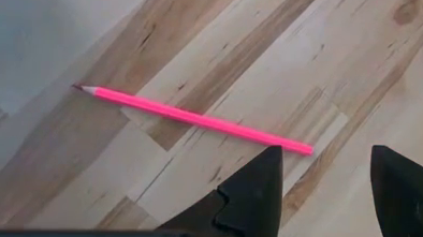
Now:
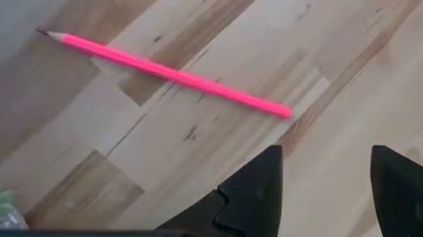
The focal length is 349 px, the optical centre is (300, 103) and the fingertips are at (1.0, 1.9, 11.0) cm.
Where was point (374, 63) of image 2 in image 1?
[390, 96]
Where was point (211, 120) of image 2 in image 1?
[235, 161]
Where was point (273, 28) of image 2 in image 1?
[289, 69]
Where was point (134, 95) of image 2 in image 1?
[162, 141]
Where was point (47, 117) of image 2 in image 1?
[83, 166]
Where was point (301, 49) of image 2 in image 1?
[318, 88]
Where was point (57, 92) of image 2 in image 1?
[90, 142]
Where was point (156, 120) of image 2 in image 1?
[182, 164]
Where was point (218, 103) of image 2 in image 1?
[240, 144]
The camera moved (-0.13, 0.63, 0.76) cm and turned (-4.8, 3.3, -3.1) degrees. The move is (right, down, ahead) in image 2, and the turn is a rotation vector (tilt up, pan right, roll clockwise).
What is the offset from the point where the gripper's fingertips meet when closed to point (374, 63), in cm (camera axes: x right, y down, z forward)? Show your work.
In image 1: (390, 96)
Lens distortion: small
With the camera's turn undone = (390, 96) rotated by (4.8, -3.3, 3.1) degrees = (370, 71)
Disparity in y = 71 - 63 = 8 px, too small to triangulate
Estimated depth ≈ 29.7 cm
Right of the camera = (x - centre x) · depth / focal length = (374 - 300) · 29.7 / 349 = 6.3 cm
Down from the camera = (y - centre y) · depth / focal length = (63 - 103) · 29.7 / 349 = -3.4 cm
Offset = (right, down, depth) - fingertips = (6.3, -3.4, 29.7) - (1.0, 1.9, 11.0) = (5.3, -5.3, 18.7) cm
Between the fingers? no
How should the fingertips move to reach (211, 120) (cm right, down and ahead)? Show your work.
In image 1: (235, 161)
Lens distortion: small
With the camera's turn undone = (235, 161) rotated by (4.8, -3.3, 3.1) degrees = (212, 128)
Disparity in y = 128 - 120 = 8 px, too small to triangulate
Estimated depth ≈ 25.7 cm
Right of the camera = (x - centre x) · depth / focal length = (211 - 300) · 25.7 / 349 = -6.6 cm
Down from the camera = (y - centre y) · depth / focal length = (120 - 103) · 25.7 / 349 = 1.3 cm
Offset = (right, down, depth) - fingertips = (-6.6, 1.3, 25.7) - (1.0, 1.9, 11.0) = (-7.6, -0.6, 14.7) cm
Between the fingers? no
